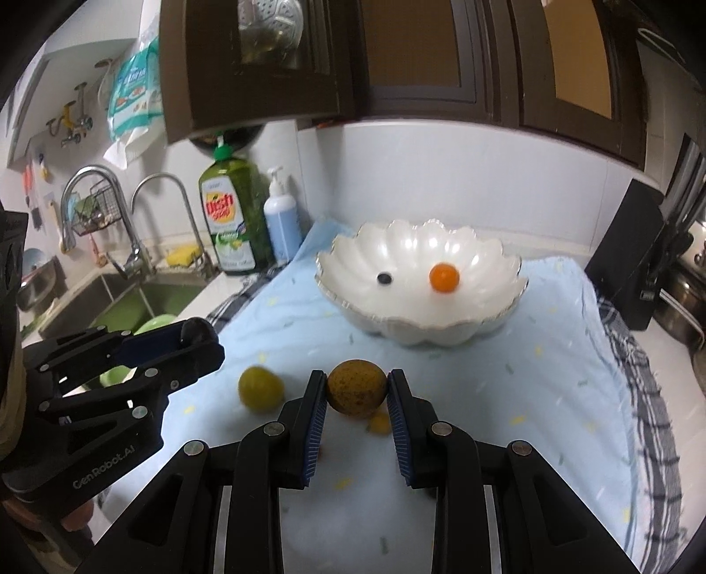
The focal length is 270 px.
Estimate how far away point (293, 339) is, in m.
0.336
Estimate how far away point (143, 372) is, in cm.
9.4
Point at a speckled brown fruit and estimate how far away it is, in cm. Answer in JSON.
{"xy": [356, 393], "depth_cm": 10.4}
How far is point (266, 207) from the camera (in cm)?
44.8
